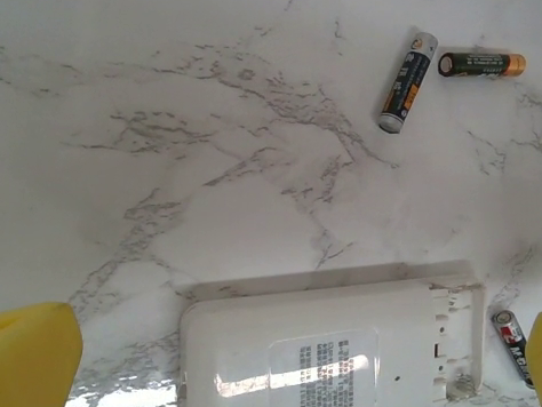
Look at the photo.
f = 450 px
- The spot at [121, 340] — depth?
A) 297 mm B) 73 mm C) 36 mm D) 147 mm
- D)
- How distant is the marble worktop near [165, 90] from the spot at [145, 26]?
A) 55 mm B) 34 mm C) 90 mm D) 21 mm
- D)
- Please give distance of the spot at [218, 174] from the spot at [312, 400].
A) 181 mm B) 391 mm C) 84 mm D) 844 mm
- C)
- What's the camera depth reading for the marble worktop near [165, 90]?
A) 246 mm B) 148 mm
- B)
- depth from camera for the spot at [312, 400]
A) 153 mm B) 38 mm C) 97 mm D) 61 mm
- A)
